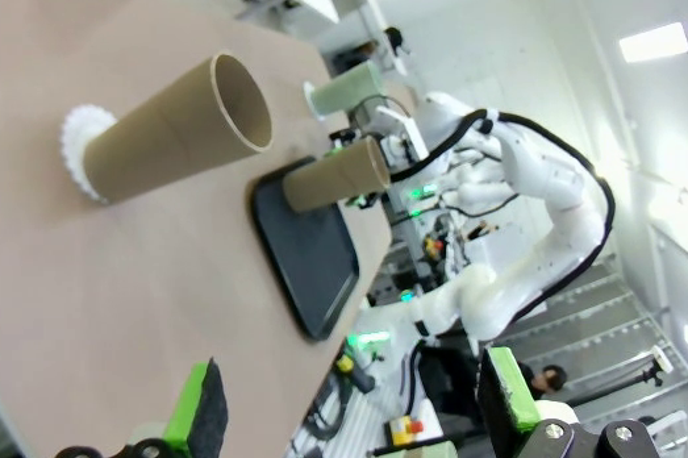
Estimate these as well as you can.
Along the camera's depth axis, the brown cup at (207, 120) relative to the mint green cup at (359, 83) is closer.
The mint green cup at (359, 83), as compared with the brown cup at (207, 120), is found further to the right in the image.
